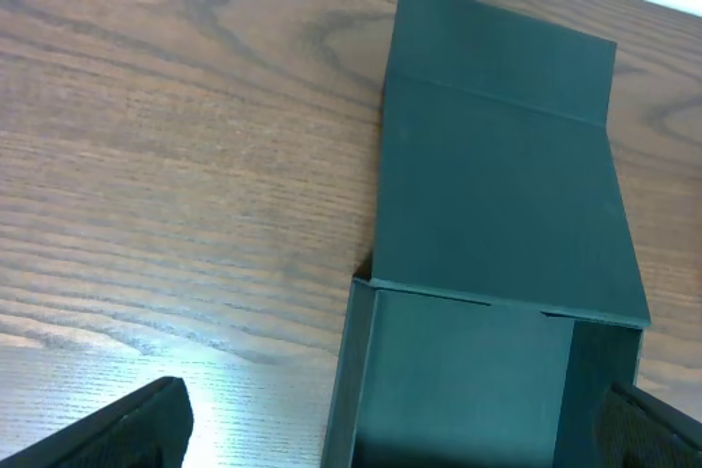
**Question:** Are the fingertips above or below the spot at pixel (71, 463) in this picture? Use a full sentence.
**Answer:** The fingertips appear above the spot at pixel (71, 463) in the picture.

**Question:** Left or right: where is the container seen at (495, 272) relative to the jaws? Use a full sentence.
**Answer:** For alignment with the container seen at (495, 272), the direction of travel is right.

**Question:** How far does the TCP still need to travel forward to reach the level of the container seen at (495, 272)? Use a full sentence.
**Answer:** Along the gripper's pointing direction, the container seen at (495, 272) lies ahead of the fingertips by 0.183 m.

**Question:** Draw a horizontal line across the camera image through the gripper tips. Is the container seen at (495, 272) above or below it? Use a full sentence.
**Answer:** In the camera image, the container seen at (495, 272) is above the gripper tips.

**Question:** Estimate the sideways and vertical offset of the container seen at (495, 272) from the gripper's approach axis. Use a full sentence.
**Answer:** In the gripper's frame, pointing the fingers straight at the container seen at (495, 272) calls for a shift of 0.070 m right and 0.072 m down.

